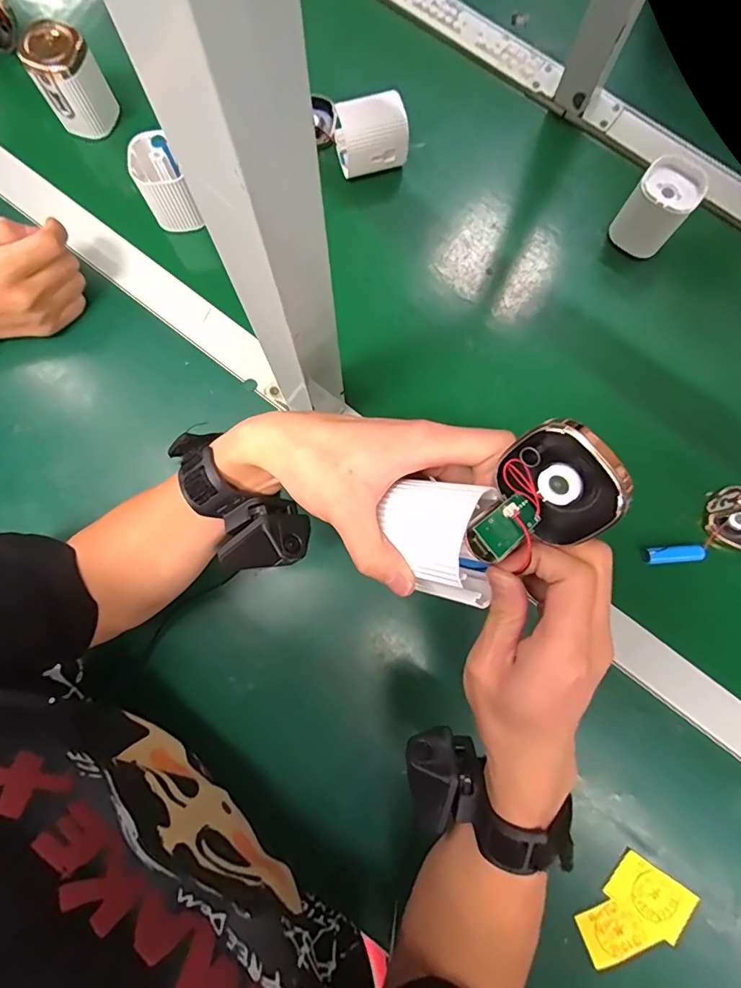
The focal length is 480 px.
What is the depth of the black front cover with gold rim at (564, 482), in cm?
21.6
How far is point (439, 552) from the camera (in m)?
0.217
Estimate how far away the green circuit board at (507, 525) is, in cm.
22.0
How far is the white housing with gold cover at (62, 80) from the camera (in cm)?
48.0
